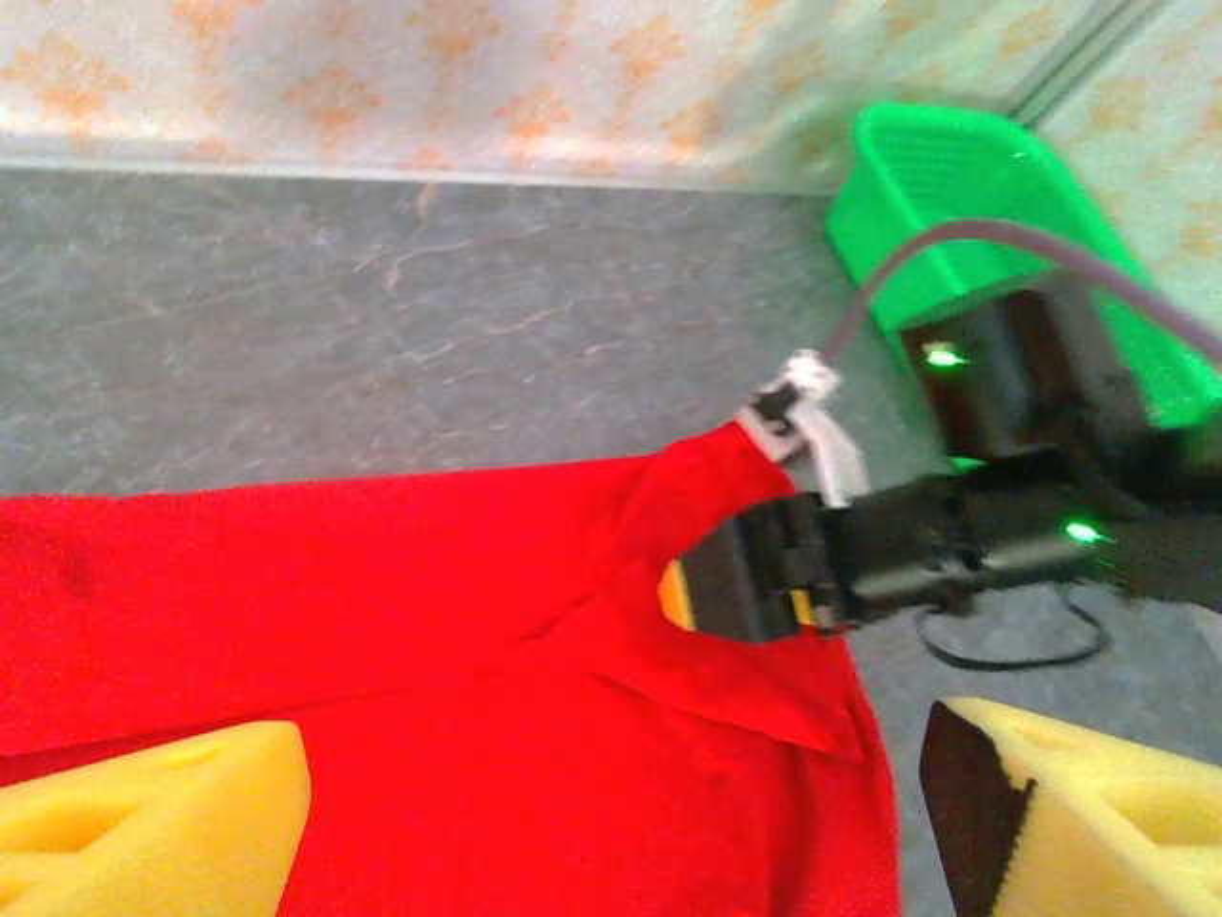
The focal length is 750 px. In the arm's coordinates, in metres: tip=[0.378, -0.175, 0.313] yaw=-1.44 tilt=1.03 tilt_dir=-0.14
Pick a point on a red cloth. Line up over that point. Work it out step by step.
Red cloth: pixel (384, 633)
Spot straight below the gripper: (350, 845)
Offset right in the image: about 0.001 m
Offset up in the image: about 0.094 m
Image right, in the arm's axes = (cos(yaw), sin(yaw)) = (cos(-1.44), sin(-1.44)) = (0.130, -0.991)
Image up, in the arm's axes = (-sin(yaw), cos(yaw)) = (0.991, 0.130)
Move = offset right * image right + offset up * image up = 0.001 * (0.130, -0.991) + 0.094 * (0.991, 0.130) = (0.093, 0.011) m
New position = tip + move = (0.378, -0.175) + (0.093, 0.011) = (0.471, -0.164) m
Length of the move = sqrt(0.093^2 + 0.011^2) = 0.094 m
Lined up already (within 0.02 m)? 0.094 >= 0.02, so no
